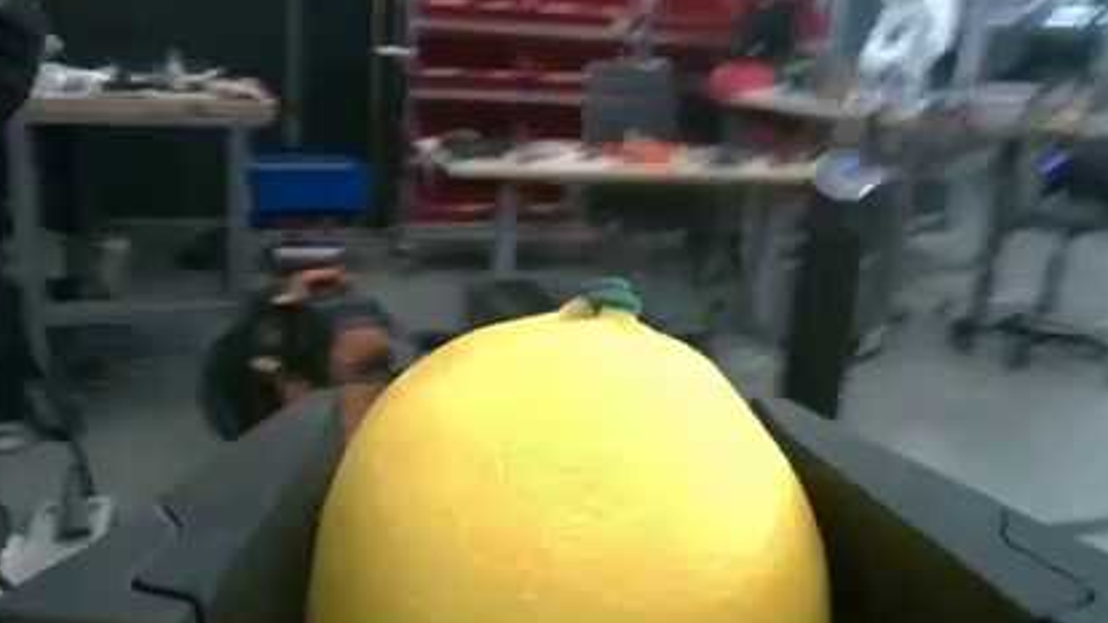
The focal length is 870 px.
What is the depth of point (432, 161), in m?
3.275
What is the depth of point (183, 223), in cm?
302.9
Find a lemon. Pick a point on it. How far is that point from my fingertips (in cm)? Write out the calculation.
Where the fingertips would meet: at (562, 433), depth ≈ 10.9 cm
Lemon: at (571, 597), depth ≈ 7.2 cm
Ahead = object depth − fingertip depth = 7.2 − 10.9 = -3.7 cm
Right of the fingertips ≈ -0.3 cm
Down from the fingertips ≈ 0.7 cm
Total distance = √(ahead² + right² + down²) = √((-3.7)² + (-0.3)² + 0.7²) = 3.8 cm
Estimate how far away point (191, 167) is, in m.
2.967
